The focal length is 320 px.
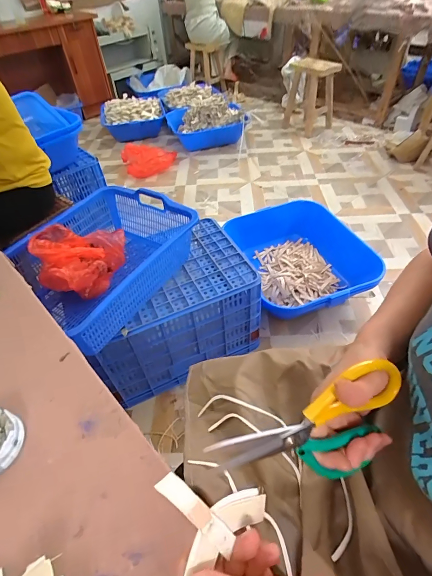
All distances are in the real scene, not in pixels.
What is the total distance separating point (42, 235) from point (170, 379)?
0.618 meters

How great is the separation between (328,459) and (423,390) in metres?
0.100

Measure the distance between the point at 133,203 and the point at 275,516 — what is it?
97.7cm

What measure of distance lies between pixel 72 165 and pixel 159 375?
1.135 m

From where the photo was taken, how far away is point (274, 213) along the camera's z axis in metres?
1.523

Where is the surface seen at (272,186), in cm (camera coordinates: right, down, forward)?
(36.1, -64.7, 203.9)

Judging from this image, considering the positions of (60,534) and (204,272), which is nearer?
(60,534)

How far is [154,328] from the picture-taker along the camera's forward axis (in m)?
0.919

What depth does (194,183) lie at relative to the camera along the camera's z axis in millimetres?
2120

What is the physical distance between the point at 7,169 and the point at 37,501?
32.27 inches

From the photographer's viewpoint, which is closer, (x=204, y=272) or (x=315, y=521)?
(x=315, y=521)

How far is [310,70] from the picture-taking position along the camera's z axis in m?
2.338

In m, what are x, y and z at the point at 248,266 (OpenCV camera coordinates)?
(0.106, -0.071, 1.033)

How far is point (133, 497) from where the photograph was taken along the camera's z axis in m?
0.322

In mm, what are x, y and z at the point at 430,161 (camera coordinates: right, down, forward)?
(1308, -773, 1948)

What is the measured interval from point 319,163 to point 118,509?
230.0 centimetres

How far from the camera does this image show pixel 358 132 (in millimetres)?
2367

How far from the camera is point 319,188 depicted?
2.034m

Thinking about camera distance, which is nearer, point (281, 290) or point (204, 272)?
point (204, 272)

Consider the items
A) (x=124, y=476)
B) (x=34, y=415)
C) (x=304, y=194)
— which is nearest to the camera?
(x=124, y=476)

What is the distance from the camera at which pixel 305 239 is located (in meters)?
1.563

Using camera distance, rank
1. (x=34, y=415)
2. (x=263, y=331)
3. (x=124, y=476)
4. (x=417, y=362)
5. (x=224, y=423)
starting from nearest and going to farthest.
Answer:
1. (x=417, y=362)
2. (x=124, y=476)
3. (x=34, y=415)
4. (x=224, y=423)
5. (x=263, y=331)

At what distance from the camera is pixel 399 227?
64.58 inches
